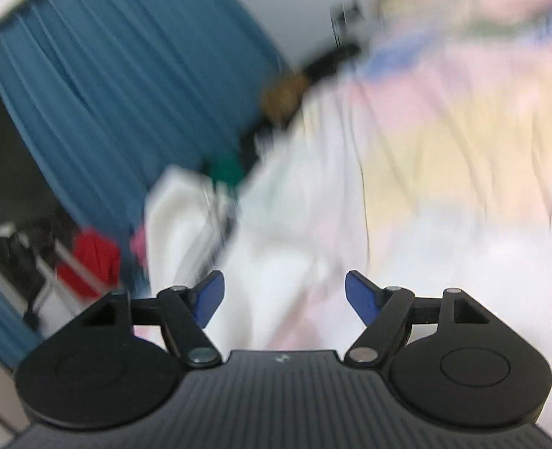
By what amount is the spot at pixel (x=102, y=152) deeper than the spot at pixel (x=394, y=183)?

Roughly 39.5 in.

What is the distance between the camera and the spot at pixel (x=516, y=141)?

Roughly 8.3 in.

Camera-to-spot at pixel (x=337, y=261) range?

Roughly 11.1 in.

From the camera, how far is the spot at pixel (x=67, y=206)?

Roughly 46.9 in.

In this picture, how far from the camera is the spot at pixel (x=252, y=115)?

Roughly 68.9 in.

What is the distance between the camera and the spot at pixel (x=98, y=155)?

Roughly 51.0 in.

